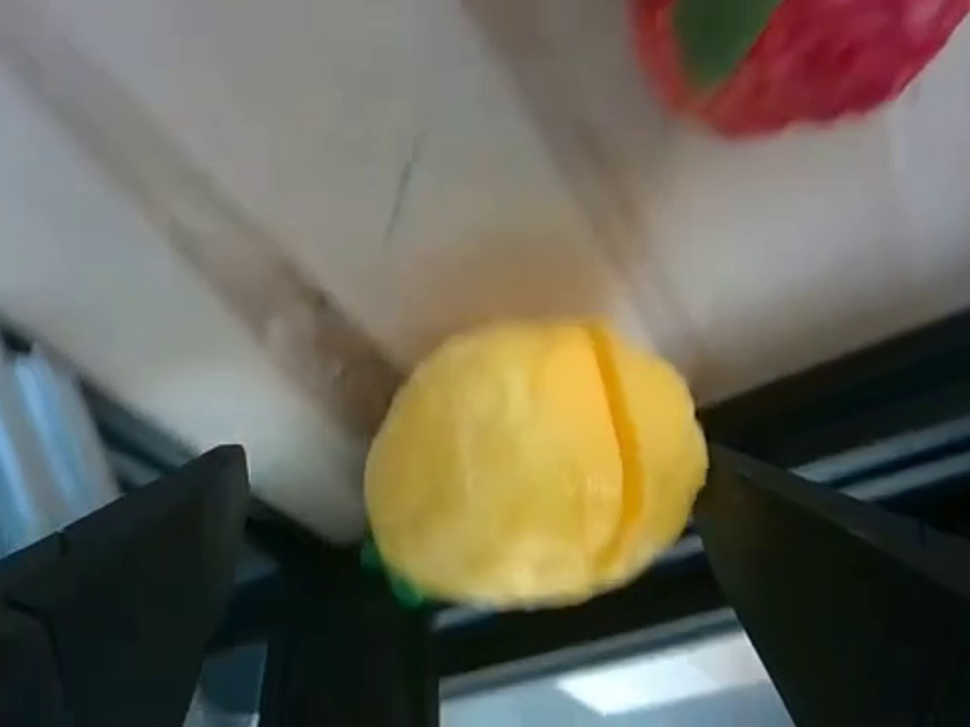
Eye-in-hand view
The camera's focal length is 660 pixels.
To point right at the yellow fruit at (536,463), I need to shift 0.6 cm to the right and 0.7 cm up.
